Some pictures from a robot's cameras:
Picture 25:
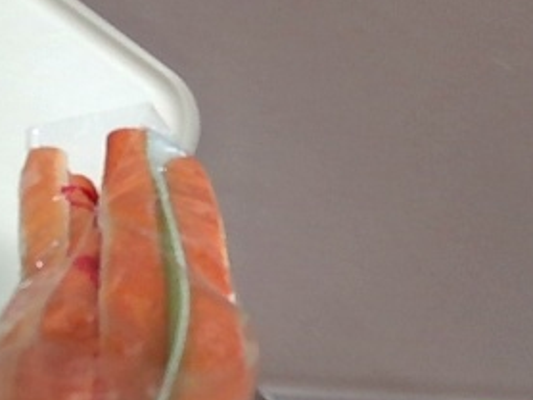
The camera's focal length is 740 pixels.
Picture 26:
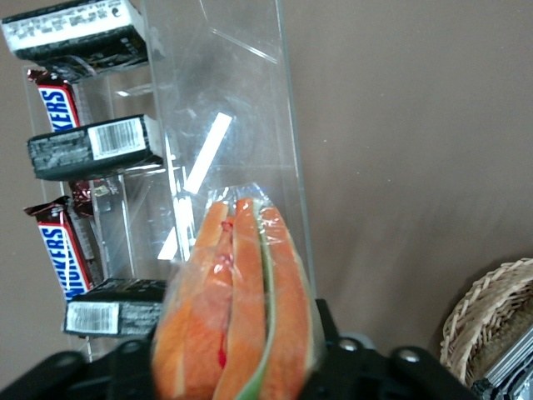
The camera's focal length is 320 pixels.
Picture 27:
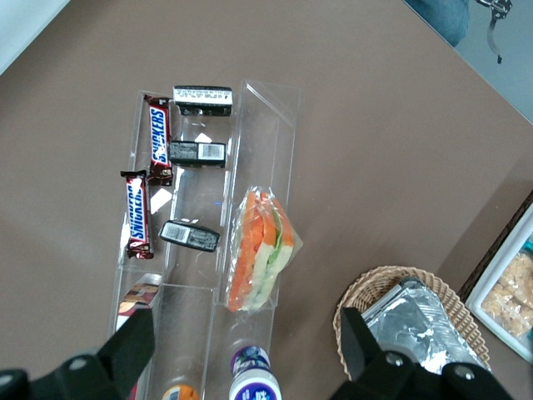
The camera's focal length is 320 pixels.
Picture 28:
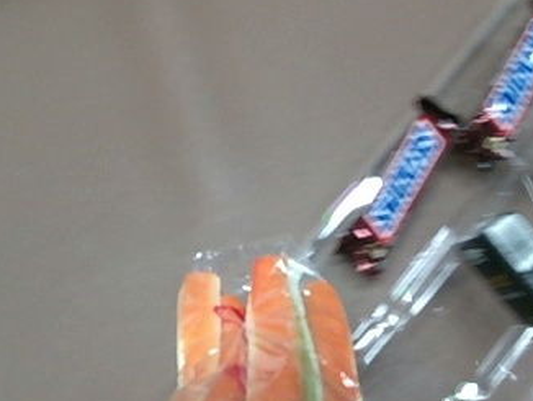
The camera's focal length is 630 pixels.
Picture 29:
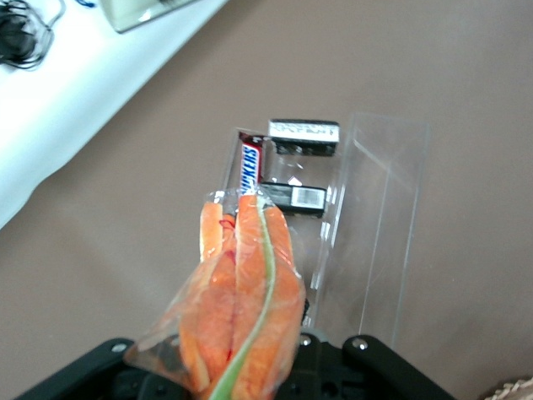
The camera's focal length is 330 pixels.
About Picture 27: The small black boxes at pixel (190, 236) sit 41 centimeters from the camera.
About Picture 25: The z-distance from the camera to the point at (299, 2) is 44 centimeters.
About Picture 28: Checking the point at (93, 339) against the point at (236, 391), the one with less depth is the point at (236, 391).
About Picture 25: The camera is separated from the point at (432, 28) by 47 centimeters.
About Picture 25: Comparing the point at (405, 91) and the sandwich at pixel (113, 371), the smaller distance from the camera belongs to the sandwich at pixel (113, 371).
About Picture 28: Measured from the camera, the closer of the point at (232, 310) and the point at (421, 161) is the point at (232, 310).
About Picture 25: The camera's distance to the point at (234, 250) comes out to 42 centimeters.
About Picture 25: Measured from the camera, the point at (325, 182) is 44 centimeters away.
